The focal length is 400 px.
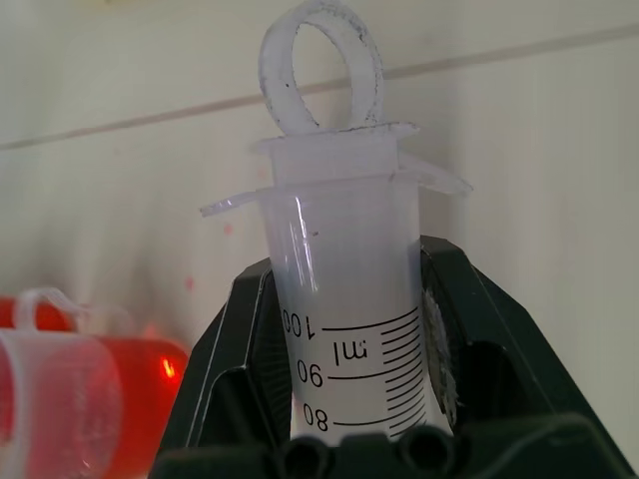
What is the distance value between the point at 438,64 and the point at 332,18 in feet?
0.35

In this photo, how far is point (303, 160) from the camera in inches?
2.97

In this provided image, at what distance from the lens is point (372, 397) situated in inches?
3.19

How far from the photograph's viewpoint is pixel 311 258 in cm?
7.7

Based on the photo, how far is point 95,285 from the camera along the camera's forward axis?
0.693 ft

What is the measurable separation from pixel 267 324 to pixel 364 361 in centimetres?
2.2

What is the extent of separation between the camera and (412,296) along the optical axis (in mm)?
80

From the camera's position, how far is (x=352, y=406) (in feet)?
0.27

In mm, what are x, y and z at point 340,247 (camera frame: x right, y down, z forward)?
(5, 2, 75)

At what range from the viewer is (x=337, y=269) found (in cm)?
7.6

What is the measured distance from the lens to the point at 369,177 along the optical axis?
0.244 feet

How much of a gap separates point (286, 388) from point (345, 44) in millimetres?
68

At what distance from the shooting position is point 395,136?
0.07 meters

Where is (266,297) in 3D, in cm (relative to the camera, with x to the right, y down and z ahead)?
(-1.0, 1.2, 7.8)

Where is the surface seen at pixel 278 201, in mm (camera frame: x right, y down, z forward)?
(-7, -7, 77)

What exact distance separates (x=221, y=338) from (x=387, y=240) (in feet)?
0.12

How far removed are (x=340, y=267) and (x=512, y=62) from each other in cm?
12.9
